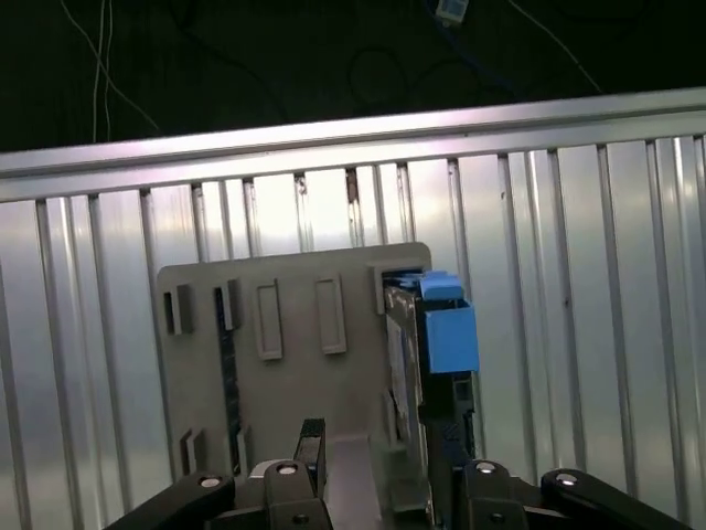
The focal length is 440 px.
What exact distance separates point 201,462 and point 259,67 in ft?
3.541

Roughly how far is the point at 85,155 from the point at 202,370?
18.8 cm

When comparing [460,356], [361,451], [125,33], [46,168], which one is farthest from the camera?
[125,33]

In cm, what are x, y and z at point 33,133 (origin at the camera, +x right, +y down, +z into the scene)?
(-84.2, -36.3, 115.0)

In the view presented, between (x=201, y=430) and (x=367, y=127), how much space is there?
0.861 ft

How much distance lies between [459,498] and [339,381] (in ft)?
0.740

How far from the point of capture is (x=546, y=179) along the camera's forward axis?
34.3 cm

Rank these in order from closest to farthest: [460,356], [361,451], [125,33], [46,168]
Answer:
[460,356]
[361,451]
[46,168]
[125,33]

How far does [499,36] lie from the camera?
1157 millimetres

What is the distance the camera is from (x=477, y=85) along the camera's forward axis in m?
1.158

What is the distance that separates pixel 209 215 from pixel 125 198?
0.066 metres

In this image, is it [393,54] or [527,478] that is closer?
[527,478]

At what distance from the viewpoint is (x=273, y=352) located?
321 mm

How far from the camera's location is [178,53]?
1.151m

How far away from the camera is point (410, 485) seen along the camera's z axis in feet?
1.038

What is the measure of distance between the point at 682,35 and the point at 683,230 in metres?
1.191

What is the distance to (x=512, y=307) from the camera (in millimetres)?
345

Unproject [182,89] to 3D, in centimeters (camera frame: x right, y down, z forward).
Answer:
(-44.5, -47.7, 115.4)

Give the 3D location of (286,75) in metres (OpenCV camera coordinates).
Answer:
(-0.169, -0.513, 1.153)

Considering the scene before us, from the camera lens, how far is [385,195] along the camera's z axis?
34.0 cm

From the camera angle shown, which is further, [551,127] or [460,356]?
[551,127]

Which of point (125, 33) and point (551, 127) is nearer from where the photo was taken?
point (551, 127)

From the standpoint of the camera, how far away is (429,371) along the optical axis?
0.185 meters
